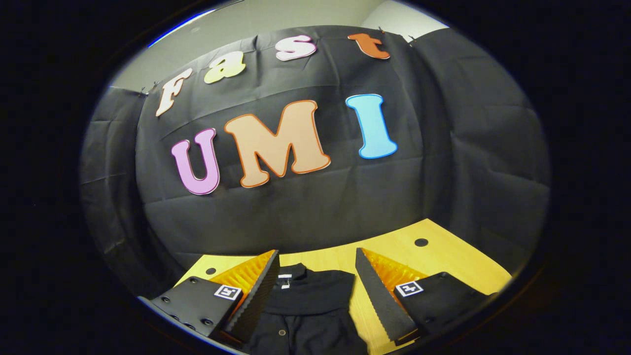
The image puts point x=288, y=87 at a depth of 20.1 inches.
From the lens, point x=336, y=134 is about 22.1 inches away.
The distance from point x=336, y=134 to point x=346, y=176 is 7.1 inches.
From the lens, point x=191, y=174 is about 22.5 inches away.
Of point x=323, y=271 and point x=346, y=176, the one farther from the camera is point x=346, y=176.
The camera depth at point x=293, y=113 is 20.8 inches.
